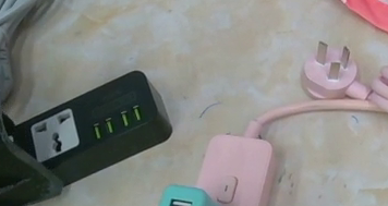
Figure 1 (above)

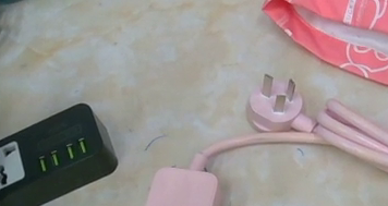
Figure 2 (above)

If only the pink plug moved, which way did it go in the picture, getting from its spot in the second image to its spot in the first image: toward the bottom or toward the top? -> toward the top
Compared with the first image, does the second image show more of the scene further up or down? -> up
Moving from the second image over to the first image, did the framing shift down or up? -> down
